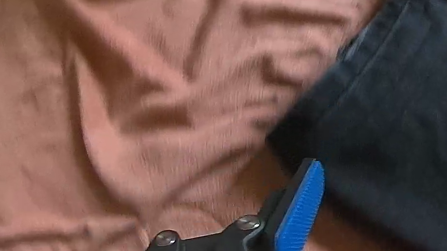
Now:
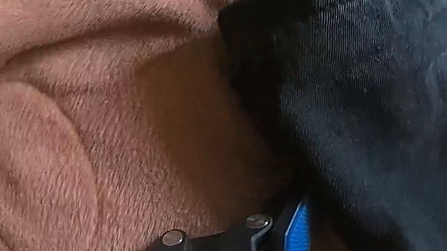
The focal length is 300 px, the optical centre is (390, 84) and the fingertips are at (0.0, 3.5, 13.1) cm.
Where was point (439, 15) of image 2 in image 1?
[407, 69]
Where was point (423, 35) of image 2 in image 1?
[394, 95]
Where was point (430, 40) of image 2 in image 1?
[402, 94]
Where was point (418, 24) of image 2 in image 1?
[387, 90]
